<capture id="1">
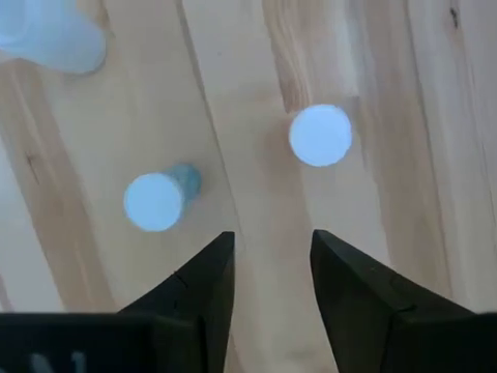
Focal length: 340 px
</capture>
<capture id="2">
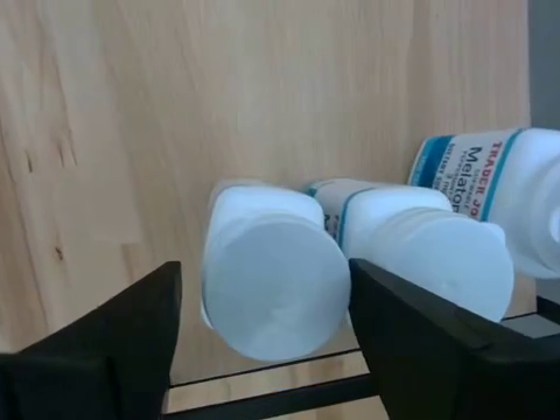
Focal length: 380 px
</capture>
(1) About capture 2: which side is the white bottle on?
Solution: right
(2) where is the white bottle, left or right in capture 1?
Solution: left
